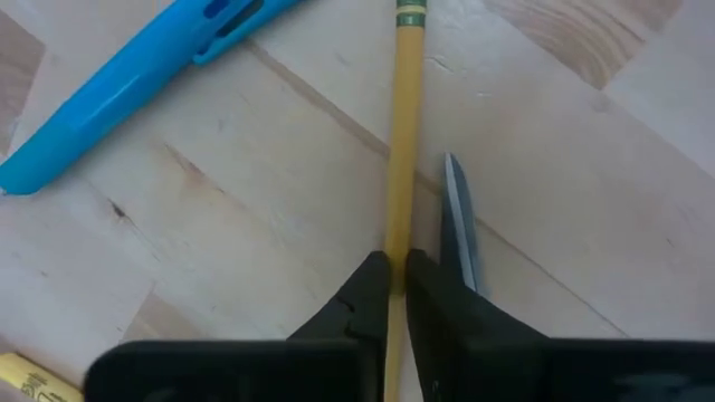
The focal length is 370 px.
Gripper needs to face the yellow highlighter at pixel x=24, y=374. What's the shift across and up/down?
Options: 5.8in to the left / 2.5in up | 5.8in to the right / 2.5in up | 5.8in to the right / 2.5in down | 5.8in to the left / 2.5in down
5.8in to the left / 2.5in down
Straight-line distance, gripper fingertips to the scissor blade at pixel x=458, y=255?
0.8in
Gripper-to-yellow pencil at pixel x=410, y=55 alignment offset, please.
Options: 0.1in to the right / 2.3in up | 0.1in to the right / 2.3in down
0.1in to the right / 2.3in up
Find the distance between the yellow highlighter at pixel x=24, y=374 and the camera.
Options: 5.8in | 9.9in | 16.9in
5.8in
